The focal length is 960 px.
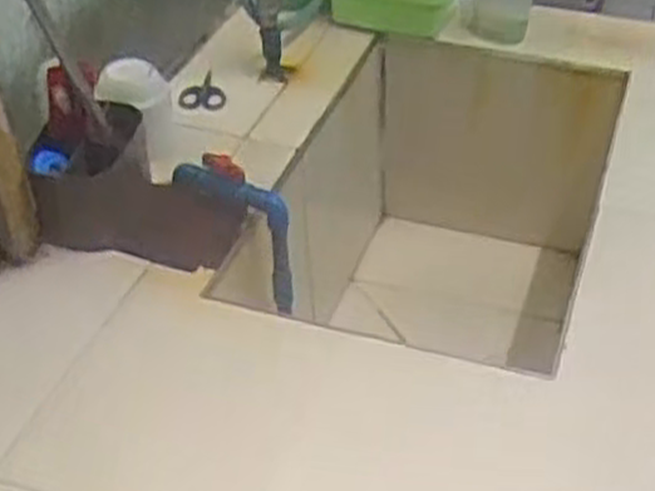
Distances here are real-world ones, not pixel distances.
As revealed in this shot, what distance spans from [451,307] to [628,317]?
18.36 inches

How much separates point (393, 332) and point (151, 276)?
583 millimetres

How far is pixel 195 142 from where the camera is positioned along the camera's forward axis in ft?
4.504

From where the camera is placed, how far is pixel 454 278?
1.721 meters

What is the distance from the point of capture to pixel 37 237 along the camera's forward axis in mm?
1142

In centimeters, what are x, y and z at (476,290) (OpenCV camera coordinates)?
(26.2, 8.0, 168.2)

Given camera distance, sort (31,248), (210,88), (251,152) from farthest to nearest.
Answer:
1. (210,88)
2. (251,152)
3. (31,248)

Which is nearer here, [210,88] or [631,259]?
[631,259]

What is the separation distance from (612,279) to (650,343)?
10.7 centimetres

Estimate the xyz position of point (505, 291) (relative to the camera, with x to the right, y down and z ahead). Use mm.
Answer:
(312, 82, 1674)

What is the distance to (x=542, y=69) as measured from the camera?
1.574 metres

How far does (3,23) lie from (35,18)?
56mm

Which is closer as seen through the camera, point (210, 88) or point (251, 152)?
point (251, 152)

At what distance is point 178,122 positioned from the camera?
138.0cm

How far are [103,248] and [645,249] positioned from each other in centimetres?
68.1

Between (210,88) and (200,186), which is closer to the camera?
(200,186)

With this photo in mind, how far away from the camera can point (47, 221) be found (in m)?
1.142

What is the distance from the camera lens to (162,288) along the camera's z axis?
3.836 feet

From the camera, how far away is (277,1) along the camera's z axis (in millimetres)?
1421

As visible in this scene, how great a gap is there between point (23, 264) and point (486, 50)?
0.818 meters

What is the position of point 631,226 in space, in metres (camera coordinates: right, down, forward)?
(0.390, -0.024, 1.224)

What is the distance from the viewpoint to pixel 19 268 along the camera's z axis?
1.139m

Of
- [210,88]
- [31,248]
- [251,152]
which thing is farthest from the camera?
[210,88]
